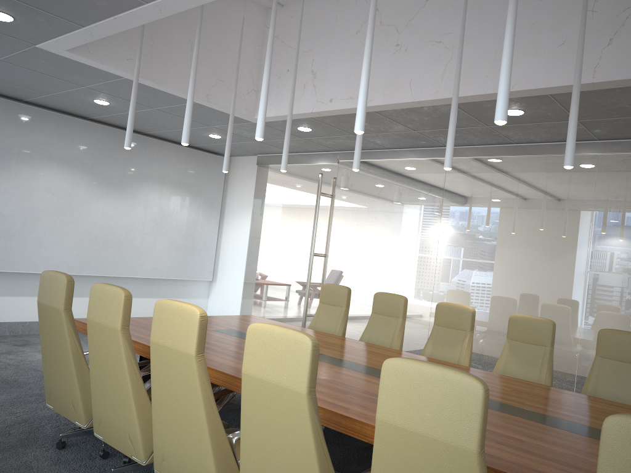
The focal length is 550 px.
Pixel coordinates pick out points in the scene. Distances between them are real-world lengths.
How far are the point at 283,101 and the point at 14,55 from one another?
3082mm

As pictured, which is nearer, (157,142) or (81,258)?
(81,258)

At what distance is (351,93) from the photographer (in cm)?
638

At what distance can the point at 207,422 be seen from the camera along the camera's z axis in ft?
9.84

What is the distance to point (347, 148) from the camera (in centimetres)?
882

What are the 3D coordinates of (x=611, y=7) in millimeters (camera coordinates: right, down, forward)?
(2516, -1950, 4643)

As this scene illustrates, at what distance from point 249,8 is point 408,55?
2.53 meters

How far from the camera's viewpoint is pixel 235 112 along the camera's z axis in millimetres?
7221

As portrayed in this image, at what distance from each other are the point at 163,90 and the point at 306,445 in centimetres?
520

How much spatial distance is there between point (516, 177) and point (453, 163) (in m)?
0.95

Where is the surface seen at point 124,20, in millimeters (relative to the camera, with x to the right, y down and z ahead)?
(-1570, -1778, 4485)

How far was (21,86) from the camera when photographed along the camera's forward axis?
23.6 feet

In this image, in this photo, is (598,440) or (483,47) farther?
(483,47)

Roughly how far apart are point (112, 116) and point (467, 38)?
551 cm

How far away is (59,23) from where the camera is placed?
477 centimetres

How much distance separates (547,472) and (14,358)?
659 cm

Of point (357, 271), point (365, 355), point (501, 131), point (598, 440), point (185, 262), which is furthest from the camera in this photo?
point (185, 262)

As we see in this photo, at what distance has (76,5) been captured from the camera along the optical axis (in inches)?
171

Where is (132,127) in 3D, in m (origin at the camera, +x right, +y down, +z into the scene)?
(-1.91, -1.15, 5.72)

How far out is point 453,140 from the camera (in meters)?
4.76

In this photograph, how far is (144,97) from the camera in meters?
7.04

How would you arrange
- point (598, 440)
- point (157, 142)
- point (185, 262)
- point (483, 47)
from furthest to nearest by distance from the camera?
1. point (185, 262)
2. point (157, 142)
3. point (483, 47)
4. point (598, 440)

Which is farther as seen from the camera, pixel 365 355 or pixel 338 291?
pixel 338 291
